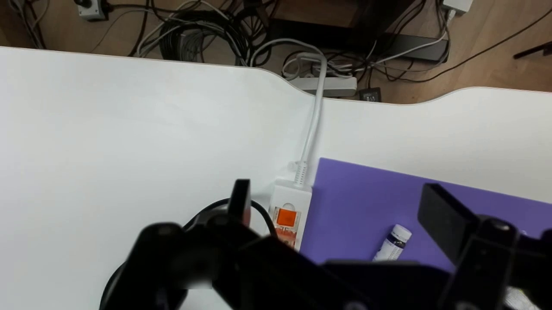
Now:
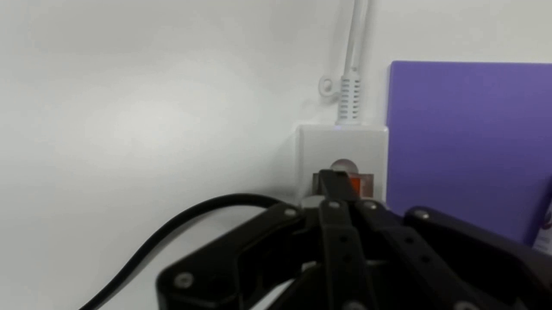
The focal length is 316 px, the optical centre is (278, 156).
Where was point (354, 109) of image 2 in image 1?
[301, 180]
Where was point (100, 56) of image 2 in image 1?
[188, 130]
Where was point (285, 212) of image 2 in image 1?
on the gripper
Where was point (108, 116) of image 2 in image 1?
[187, 158]
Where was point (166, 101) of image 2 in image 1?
[215, 157]
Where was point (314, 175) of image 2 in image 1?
[275, 207]
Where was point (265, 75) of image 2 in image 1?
[263, 153]
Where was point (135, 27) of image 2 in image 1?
[206, 120]
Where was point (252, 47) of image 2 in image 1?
[260, 139]
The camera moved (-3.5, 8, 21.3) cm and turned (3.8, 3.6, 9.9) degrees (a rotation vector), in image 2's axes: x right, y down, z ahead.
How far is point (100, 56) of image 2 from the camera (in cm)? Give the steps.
Same point in image 1: (188, 130)
Lens distortion: small
Corrected for the turn = (188, 130) rotated by (-3.8, -3.6, -9.9) degrees = (165, 168)
Disparity in y = 168 − 56 = 112 px
Pixels from centre = 168 − 156 = 12 px
Depth = (focal length × move down − pixels from centre × move ahead) / disparity = (316 × 8 − 12 × 21.3) / 112 = (2528 − 255.6) / 112 = 2272.4 / 112 = 20.3 cm
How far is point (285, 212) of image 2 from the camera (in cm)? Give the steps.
Same point in image 1: it moves with the camera, so can't triangulate
Depth by eye ≈ 11.9 cm
